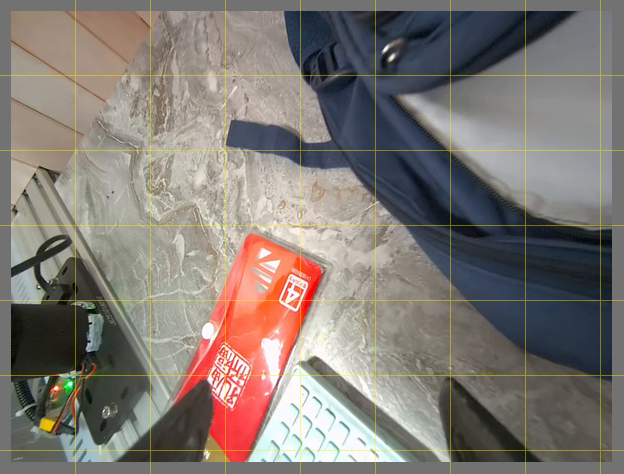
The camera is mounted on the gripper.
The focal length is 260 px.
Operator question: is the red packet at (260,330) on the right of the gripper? No.
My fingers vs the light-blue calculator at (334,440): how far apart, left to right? Something like 0.6 cm to the right.
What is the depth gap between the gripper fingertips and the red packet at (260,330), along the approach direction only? 9.2 cm.
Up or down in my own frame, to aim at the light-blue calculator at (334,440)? Down from the camera's view.
